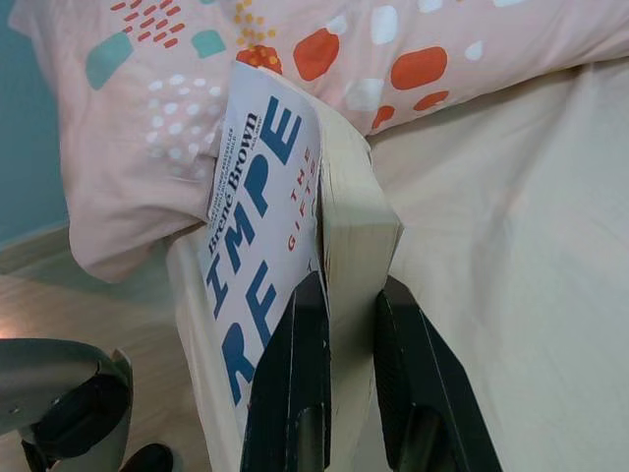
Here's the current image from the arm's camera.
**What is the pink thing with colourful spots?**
A patterned pillow.

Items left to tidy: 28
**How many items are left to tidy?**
There are 28 items left to tidy.

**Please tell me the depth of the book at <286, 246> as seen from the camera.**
169 mm.

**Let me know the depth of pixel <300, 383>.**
70 mm.

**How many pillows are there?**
There is one pillow.

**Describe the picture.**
A black gripper holds a paperback book with a white cover on a bed with pale sheets, beside a pink patterned pillow.

